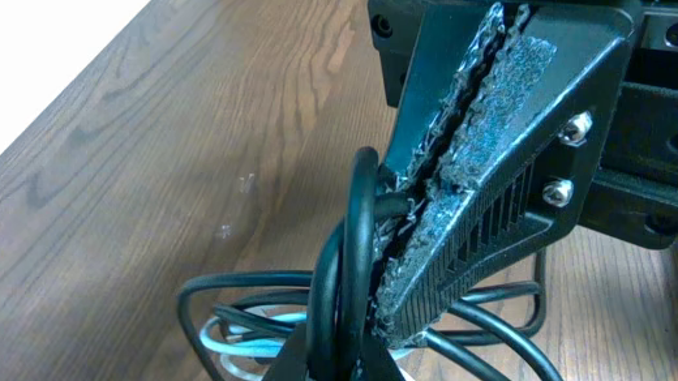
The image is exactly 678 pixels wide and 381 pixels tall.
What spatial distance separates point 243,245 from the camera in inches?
16.26

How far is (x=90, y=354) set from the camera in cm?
35.5

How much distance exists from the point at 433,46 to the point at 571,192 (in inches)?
2.03

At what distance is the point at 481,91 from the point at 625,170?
0.187ft

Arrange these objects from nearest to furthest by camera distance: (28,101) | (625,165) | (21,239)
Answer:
(625,165), (21,239), (28,101)

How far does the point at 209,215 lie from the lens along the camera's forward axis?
43.6 cm

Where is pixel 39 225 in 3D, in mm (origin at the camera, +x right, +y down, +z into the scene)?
(-311, 36, 436)

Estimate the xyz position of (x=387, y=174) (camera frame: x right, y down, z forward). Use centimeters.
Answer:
(1.1, -0.4, 9.4)

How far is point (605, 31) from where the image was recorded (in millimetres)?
87

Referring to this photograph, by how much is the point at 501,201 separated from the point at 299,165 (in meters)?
0.383

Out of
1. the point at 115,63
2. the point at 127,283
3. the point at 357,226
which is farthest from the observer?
the point at 115,63

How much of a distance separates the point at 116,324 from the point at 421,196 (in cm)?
37.1

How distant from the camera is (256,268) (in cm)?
39.9

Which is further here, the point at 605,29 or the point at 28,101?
the point at 28,101

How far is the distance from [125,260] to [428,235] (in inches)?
15.71

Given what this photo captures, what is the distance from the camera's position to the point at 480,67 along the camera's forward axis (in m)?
0.097

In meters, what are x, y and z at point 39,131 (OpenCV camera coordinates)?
(-0.370, -0.073, 0.521)

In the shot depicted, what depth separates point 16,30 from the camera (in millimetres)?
497

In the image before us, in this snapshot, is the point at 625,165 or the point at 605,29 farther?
the point at 625,165

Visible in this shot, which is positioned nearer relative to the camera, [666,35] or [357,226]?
[357,226]

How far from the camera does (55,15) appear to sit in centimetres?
54.3

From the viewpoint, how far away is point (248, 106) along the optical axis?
53.5cm

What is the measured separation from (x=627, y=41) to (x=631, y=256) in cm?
38.7
